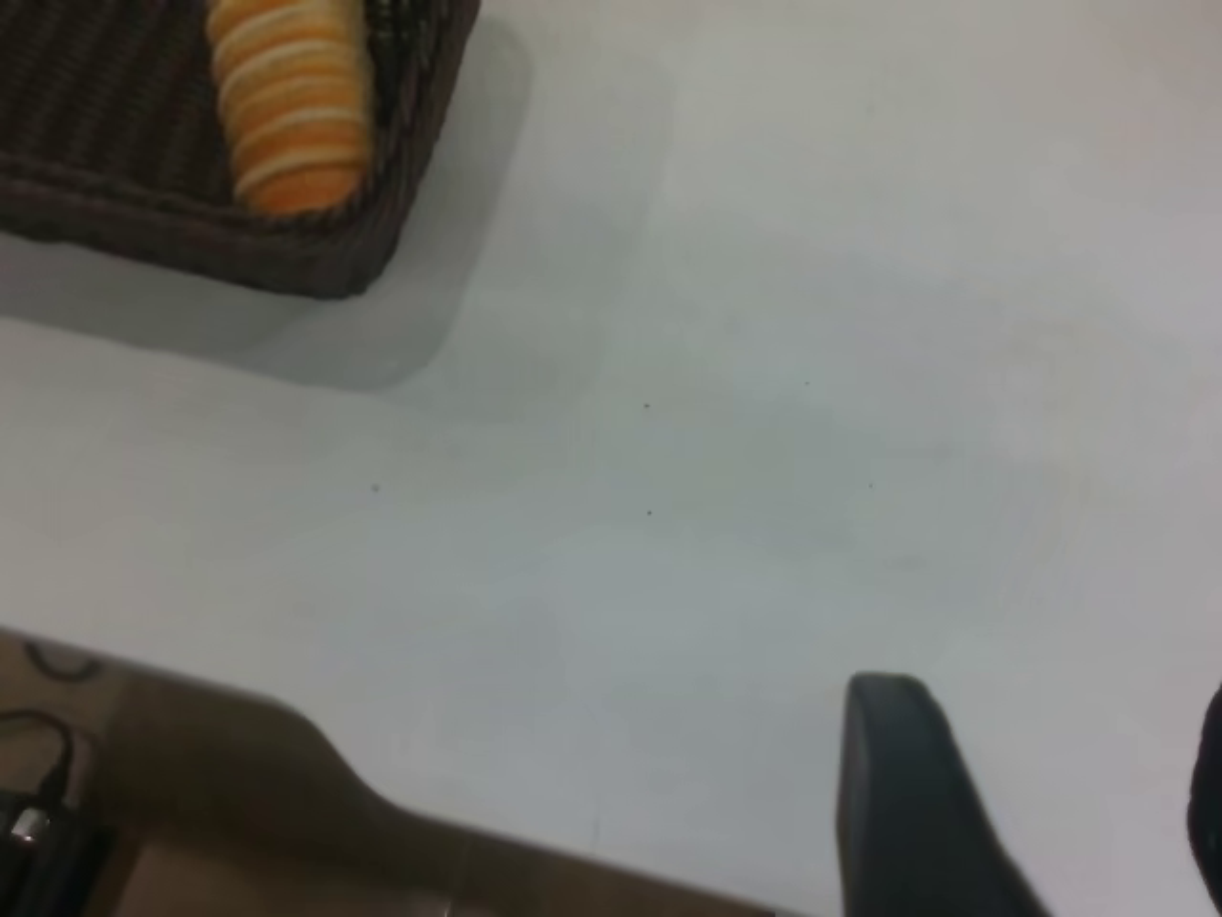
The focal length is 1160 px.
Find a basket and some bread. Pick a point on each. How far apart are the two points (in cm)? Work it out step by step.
Basket: at (111, 142), depth ≈ 50.0 cm
Bread: at (291, 62), depth ≈ 45.3 cm
Difference in the image plane ≈ 9.1 cm
Depth difference = 50.0 - 45.3 = 4.7 cm
Distance = sqrt(difference in the image plane^2 + depth difference^2) = sqrt(9.1^2 + 4.7^2) = 10.2 cm
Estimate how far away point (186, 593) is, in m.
0.433
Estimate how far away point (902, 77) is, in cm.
53.5
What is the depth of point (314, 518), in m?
0.445
